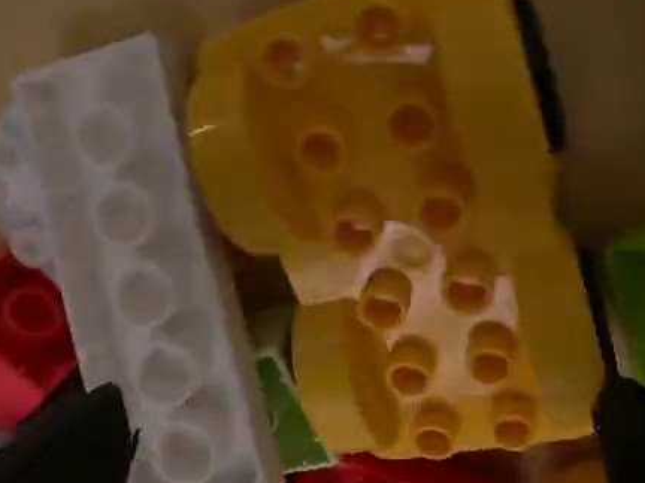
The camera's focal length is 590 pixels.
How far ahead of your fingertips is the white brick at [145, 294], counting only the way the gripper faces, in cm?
about 2.6 cm
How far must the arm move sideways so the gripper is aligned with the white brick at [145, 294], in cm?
left: 4.4 cm
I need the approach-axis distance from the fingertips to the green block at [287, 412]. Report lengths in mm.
about 16 mm
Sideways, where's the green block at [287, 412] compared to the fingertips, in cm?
left: 1.6 cm
